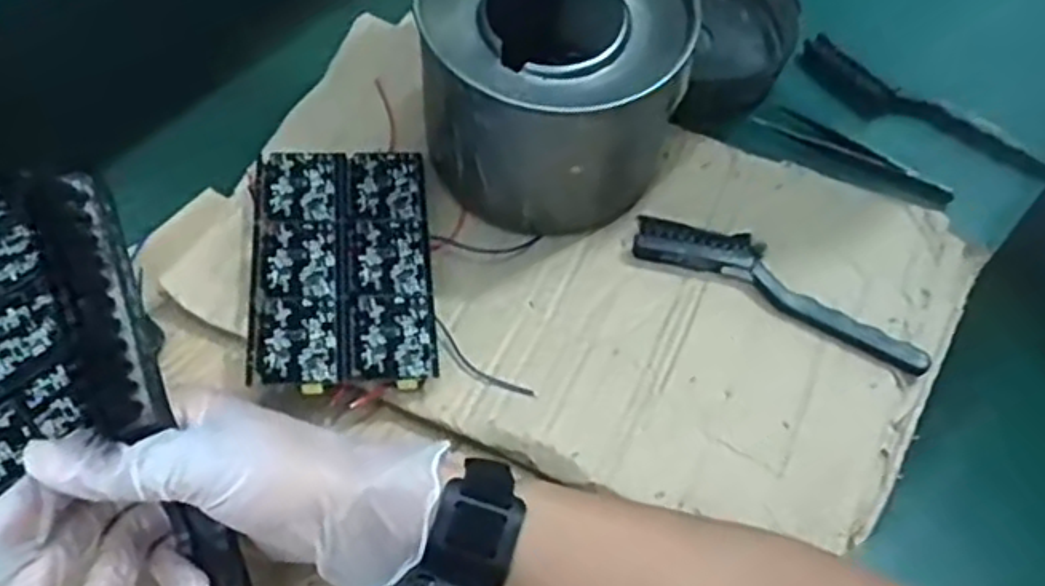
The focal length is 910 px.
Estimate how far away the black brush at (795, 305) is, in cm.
50.1
